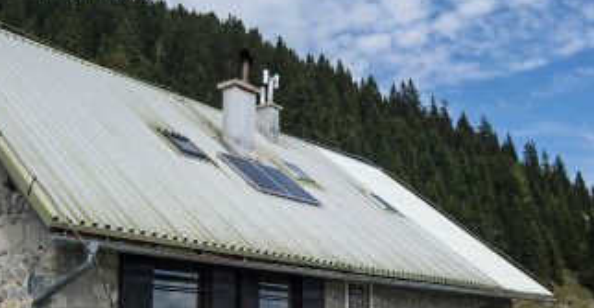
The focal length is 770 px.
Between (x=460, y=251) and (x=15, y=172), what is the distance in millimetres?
13154

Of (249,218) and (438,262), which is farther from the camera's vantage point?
(438,262)

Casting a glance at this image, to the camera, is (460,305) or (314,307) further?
(460,305)

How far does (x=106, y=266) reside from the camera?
11708 millimetres

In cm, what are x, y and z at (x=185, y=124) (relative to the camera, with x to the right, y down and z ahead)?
(-255, -66, 1874)

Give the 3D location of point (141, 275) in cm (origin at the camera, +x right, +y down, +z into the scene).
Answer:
(-231, 186, 1198)

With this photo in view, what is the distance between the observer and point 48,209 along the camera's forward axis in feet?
34.3

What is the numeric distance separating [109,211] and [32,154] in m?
1.47

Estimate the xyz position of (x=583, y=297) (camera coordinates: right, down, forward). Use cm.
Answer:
(2902, 1455, 7430)

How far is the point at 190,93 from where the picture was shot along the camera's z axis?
8206cm

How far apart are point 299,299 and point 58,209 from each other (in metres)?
5.36

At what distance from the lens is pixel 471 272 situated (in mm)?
19121

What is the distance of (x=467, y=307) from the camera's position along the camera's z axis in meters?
19.6

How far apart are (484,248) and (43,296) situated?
1638cm

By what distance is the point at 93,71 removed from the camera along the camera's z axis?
19155mm

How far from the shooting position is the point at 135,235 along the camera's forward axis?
11094 millimetres

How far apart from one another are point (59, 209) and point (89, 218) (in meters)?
0.44

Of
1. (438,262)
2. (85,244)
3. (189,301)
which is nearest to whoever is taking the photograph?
(85,244)

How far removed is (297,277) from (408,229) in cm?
640

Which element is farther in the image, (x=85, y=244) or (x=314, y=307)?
(x=314, y=307)

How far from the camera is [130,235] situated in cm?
1102

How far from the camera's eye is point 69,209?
10786mm

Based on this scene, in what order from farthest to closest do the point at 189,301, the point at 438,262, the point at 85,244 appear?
the point at 438,262 > the point at 189,301 > the point at 85,244
